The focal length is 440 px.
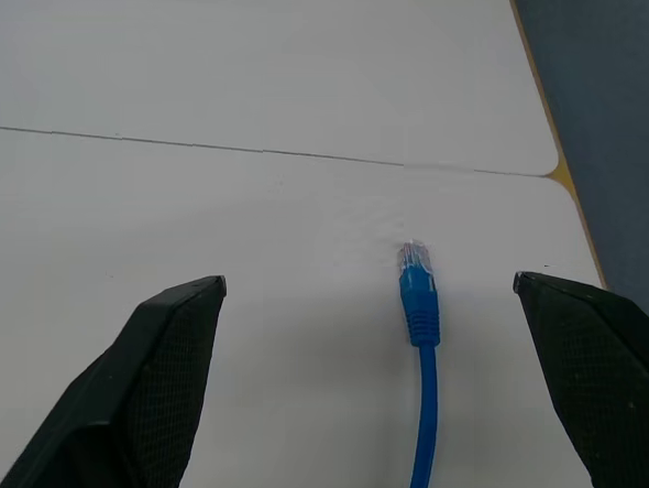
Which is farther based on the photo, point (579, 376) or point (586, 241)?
point (586, 241)

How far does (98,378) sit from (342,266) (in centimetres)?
13.3

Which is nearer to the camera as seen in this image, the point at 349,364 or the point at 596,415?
the point at 596,415

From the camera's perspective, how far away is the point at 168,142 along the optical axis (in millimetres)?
216

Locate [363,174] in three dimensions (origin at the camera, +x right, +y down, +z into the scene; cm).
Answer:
(2.0, -3.5, 21.9)

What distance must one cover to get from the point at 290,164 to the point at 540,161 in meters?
0.139

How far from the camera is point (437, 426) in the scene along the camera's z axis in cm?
15.1

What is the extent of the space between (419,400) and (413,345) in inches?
0.82

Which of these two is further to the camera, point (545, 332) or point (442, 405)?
point (442, 405)

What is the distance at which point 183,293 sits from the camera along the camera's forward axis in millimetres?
85

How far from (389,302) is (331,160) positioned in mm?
83

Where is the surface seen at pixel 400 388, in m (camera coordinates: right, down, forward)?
(0.028, 0.054, 0.160)

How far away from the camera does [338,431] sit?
14.8cm

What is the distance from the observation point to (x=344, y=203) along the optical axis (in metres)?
0.208

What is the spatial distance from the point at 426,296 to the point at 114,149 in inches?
6.32

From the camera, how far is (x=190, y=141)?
0.219m

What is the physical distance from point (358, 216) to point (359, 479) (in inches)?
4.34

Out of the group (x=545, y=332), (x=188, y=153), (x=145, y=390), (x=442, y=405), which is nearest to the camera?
(x=145, y=390)

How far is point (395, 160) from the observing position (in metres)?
0.228

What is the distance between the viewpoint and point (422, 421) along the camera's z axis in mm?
148

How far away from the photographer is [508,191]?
224mm

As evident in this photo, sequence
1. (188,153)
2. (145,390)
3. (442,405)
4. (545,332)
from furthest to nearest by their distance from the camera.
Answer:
(188,153) → (442,405) → (545,332) → (145,390)

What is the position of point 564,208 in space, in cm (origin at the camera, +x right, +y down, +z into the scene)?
(12.4, -1.8, 22.2)
